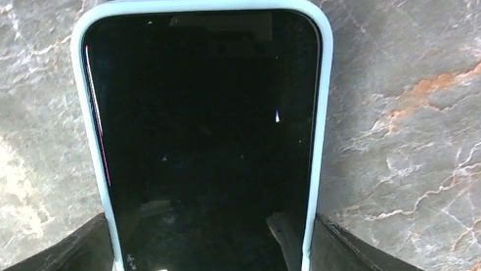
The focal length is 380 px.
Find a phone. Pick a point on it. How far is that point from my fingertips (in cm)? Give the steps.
Where the fingertips would meet: pixel (213, 222), depth ≈ 14.9 cm
Phone: pixel (203, 90), depth ≈ 11.9 cm
Forward = object depth − fingertip depth = 11.9 − 14.9 = -3.0 cm
Right of the fingertips ≈ -0.3 cm
Down from the fingertips ≈ -4.5 cm
Distance = √(forward² + right² + down²) = √((-3.0)² + (-0.3)² + (-4.5)²) = 5.4 cm
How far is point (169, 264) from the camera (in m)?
0.15
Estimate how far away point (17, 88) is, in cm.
13.0
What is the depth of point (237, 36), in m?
0.11
